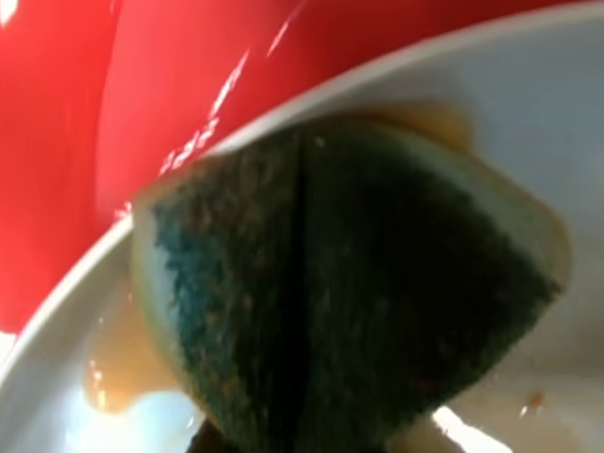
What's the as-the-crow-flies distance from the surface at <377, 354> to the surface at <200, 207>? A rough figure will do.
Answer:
Roughly 27 millimetres.
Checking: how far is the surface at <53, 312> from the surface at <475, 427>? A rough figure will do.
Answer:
75 millimetres
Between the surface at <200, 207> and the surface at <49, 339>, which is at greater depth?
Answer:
The surface at <49, 339>, it's more distant.
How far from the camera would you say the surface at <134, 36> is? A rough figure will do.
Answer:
Close to 79 millimetres.
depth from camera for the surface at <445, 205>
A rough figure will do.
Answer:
Roughly 76 millimetres from the viewpoint.
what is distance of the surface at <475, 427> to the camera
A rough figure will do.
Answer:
Close to 112 millimetres.
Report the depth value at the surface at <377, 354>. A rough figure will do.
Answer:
The depth is 72 millimetres.
